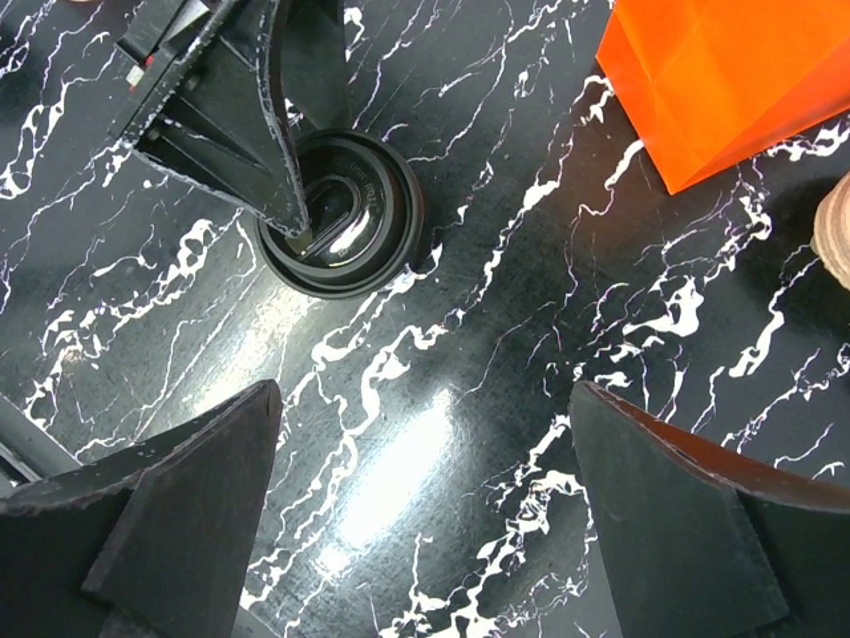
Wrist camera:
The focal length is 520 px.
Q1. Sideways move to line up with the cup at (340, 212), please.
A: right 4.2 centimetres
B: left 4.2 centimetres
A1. B

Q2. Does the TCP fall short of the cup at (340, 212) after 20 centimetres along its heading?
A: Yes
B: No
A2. B

